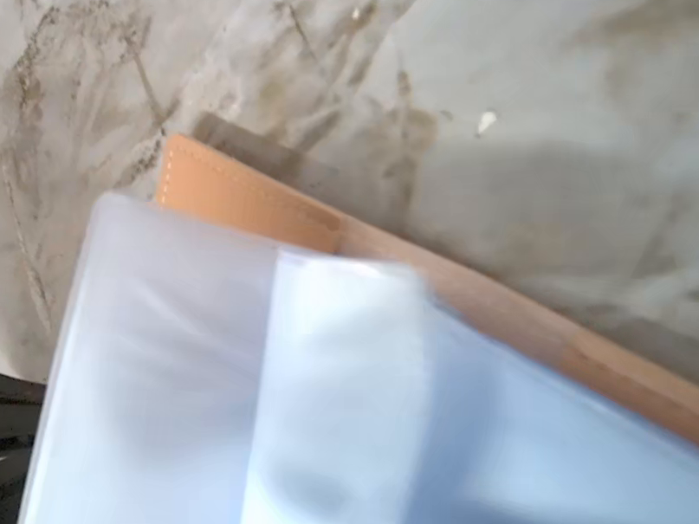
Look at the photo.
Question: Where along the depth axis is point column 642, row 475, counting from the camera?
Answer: 0.094 m.

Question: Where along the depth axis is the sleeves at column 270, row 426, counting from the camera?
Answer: 0.100 m.

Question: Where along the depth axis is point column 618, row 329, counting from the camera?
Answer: 0.103 m.

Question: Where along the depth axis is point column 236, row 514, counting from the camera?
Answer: 0.102 m.

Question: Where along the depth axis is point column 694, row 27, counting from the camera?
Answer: 0.099 m.

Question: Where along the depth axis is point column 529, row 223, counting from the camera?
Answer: 0.110 m.

